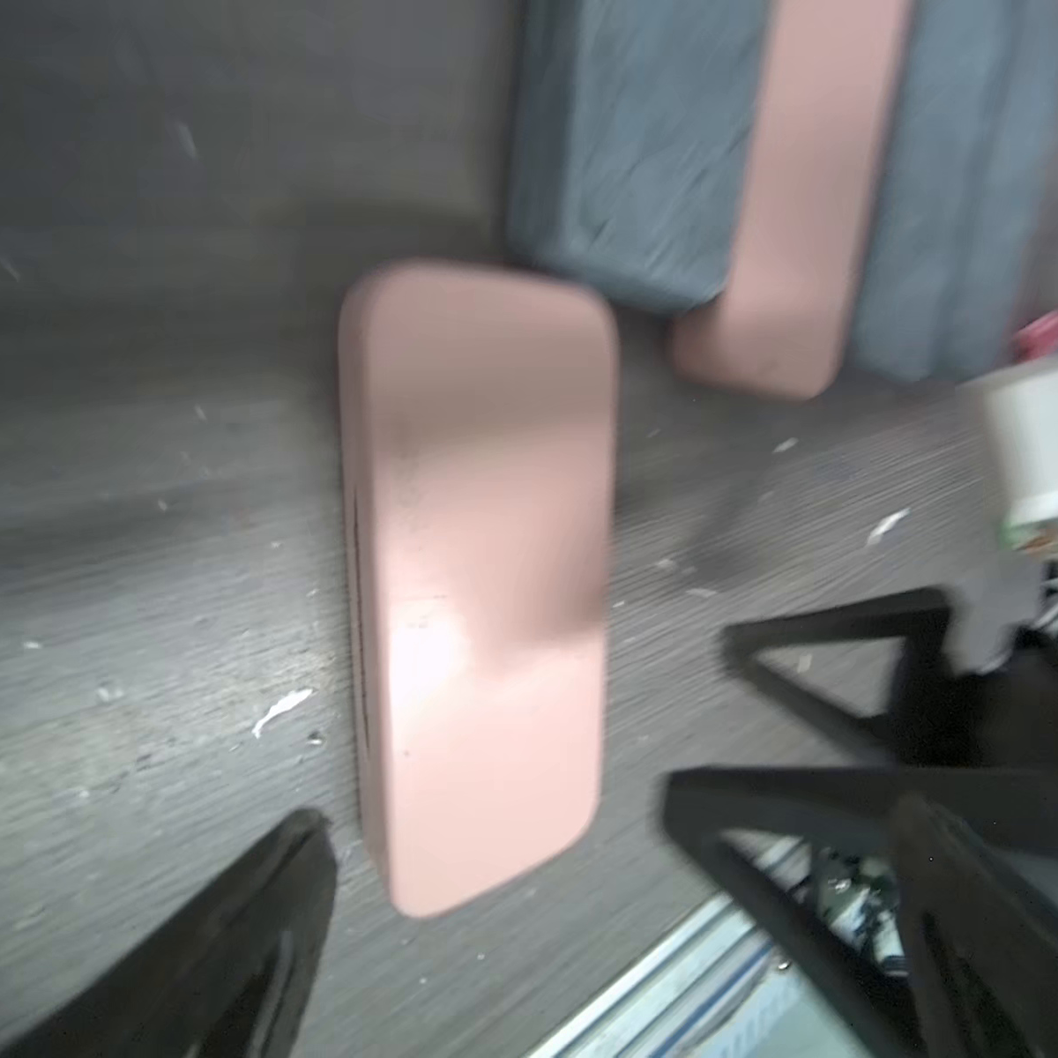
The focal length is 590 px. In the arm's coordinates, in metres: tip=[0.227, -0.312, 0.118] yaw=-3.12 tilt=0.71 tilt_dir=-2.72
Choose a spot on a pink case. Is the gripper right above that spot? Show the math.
Pink case: pixel (479, 354)
Going straight down, the gripper lands at: (441, 685)
Gap right in the picture ≈ 0.013 m
Gap up in the picture ≈ 0.073 m
Picture right, in the arm's axes = (cos(yaw), sin(yaw)) = (cos(-3.12), sin(-3.12)) = (-1.000, -0.022)
Picture up, in the arm's axes = (-sin(yaw), cos(yaw)) = (0.022, -1.000)
Move = gap right × picture right + gap up × picture up = 0.013 × (-1.000, -0.022) + 0.073 × (0.022, -1.000) = (-0.011, -0.073) m
New position = tip + move = (0.227, -0.312) + (-0.011, -0.073) = (0.216, -0.385) m
Distance to move = √((-0.011)² + (-0.073)²) = 0.074 m
Lined up (within 0.02 m)? 0.074 ≥ 0.02, so no
